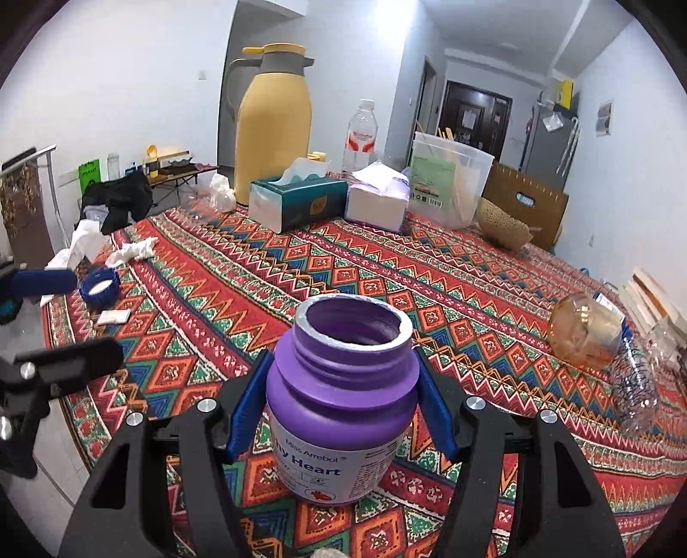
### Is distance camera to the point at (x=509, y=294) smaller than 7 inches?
no

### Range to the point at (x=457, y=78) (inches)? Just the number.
124

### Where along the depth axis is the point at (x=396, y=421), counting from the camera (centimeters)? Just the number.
8

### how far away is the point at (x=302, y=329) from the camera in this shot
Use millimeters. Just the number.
81

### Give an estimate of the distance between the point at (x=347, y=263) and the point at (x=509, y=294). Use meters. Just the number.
0.23

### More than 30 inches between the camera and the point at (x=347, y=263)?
no

